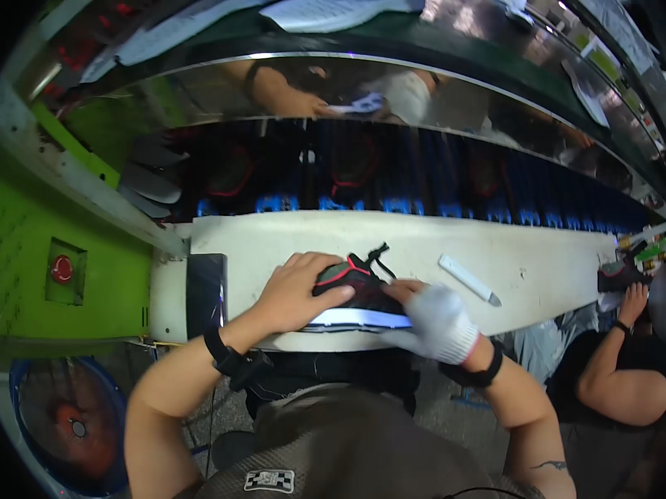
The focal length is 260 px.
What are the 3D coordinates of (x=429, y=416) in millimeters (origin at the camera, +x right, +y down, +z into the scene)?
(508, 918, 1103)

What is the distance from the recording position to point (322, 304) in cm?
32.3

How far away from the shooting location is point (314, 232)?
1.505ft

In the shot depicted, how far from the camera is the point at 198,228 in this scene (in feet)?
1.45

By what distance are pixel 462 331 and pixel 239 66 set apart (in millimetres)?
622

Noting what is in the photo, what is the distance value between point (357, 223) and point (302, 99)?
0.26 m

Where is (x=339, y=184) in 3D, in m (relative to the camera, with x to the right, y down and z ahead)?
(0.012, -0.123, 0.473)

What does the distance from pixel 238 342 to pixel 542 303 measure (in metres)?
0.66

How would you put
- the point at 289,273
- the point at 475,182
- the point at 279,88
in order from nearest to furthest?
the point at 289,273
the point at 279,88
the point at 475,182

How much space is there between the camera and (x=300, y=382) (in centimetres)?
48.2

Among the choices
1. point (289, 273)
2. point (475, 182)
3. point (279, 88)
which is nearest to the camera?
point (289, 273)

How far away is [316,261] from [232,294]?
0.17 meters

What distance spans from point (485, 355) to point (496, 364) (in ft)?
0.07

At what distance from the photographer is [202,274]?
663 mm

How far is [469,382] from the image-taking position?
30.2cm

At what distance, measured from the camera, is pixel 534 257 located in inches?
19.78

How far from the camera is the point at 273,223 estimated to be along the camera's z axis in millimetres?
455

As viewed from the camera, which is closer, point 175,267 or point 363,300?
point 363,300

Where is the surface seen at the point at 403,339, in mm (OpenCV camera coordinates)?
(93, 122, 321)

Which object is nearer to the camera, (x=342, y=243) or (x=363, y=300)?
(x=363, y=300)

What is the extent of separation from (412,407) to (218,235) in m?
0.57

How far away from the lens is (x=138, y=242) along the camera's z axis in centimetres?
42.4
